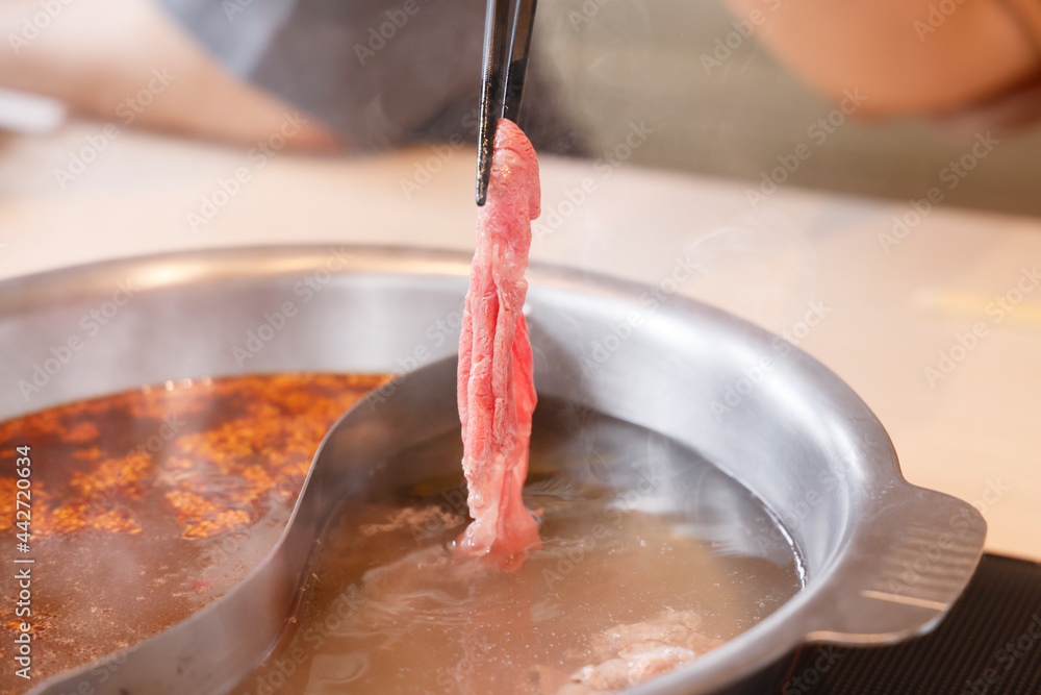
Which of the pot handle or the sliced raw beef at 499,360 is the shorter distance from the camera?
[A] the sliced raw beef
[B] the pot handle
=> [B] the pot handle
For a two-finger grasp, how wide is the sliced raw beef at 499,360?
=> 2.0 cm
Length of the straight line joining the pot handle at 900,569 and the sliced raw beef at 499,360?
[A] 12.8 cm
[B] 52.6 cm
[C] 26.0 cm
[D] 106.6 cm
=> [A] 12.8 cm
